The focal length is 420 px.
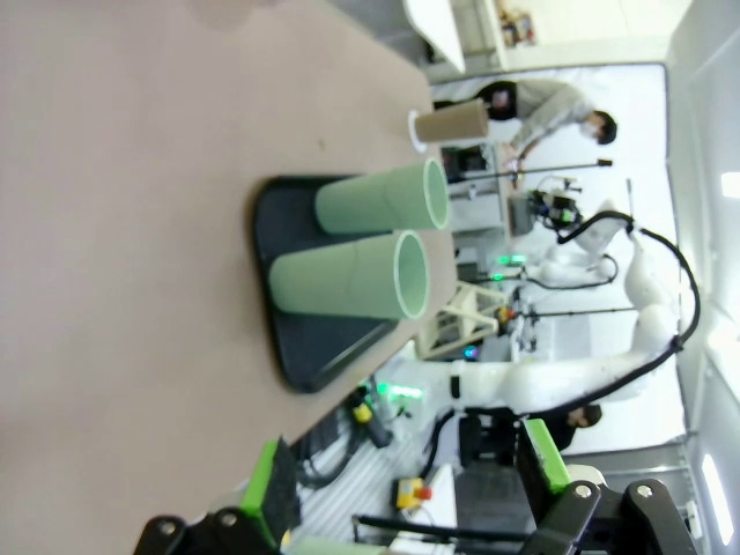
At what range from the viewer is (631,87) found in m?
2.74

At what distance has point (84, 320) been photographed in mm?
262

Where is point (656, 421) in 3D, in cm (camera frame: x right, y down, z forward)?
(296.0, 142.9, 350.4)

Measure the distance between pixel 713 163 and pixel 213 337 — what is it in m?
4.12

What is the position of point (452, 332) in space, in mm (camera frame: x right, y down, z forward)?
(419, 250, 2142)

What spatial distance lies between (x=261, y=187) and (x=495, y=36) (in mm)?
2802

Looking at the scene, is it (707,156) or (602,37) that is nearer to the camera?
(602,37)

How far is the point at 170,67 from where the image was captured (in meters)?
0.33

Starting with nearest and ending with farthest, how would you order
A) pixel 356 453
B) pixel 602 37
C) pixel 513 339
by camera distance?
1. pixel 356 453
2. pixel 513 339
3. pixel 602 37

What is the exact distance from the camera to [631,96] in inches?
109.36

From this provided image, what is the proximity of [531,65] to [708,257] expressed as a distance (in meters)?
2.69

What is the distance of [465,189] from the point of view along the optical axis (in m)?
2.25

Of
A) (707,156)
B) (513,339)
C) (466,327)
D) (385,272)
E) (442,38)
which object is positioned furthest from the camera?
(707,156)

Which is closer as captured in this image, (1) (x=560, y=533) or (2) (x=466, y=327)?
(1) (x=560, y=533)

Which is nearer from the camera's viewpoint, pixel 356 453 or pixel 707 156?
pixel 356 453

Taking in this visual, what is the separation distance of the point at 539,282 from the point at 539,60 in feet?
6.21

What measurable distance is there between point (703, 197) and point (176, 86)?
14.515 ft

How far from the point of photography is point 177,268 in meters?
0.35

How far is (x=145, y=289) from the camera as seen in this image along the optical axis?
0.32 meters

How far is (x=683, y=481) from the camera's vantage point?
3.44 meters

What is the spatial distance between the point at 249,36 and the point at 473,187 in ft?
6.42

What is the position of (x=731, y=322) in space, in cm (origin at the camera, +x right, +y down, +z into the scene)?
(349.5, 36.8, 299.2)

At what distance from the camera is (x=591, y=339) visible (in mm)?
2186
